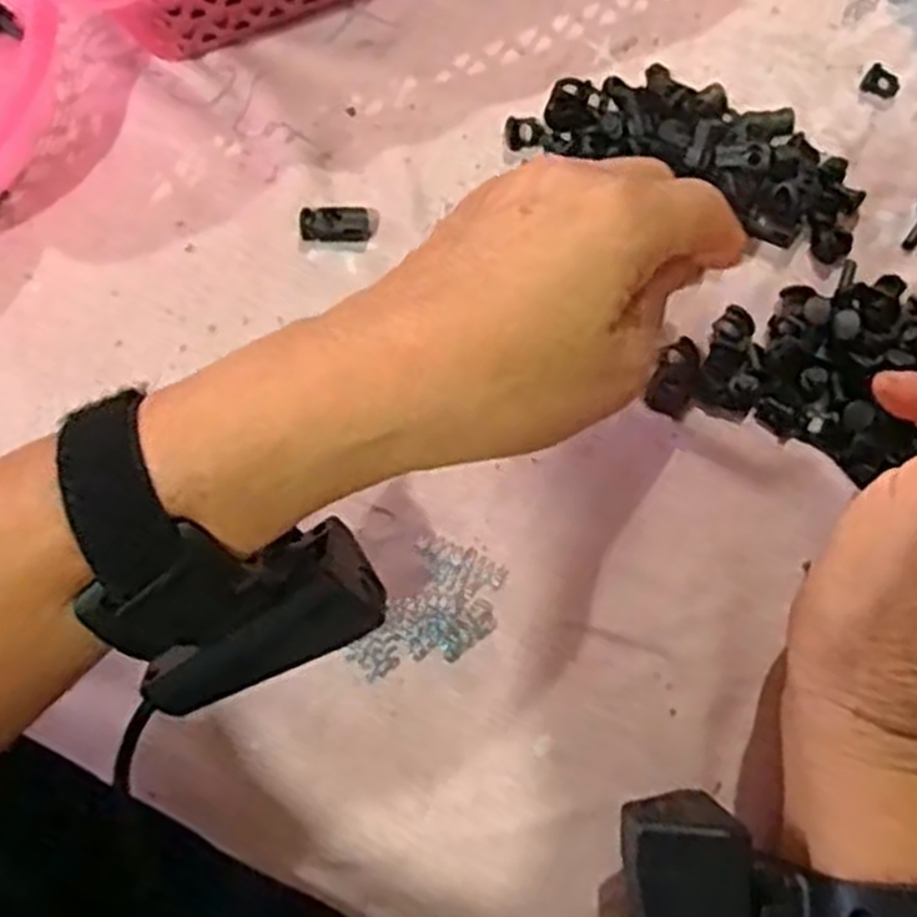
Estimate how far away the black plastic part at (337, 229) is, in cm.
36.7
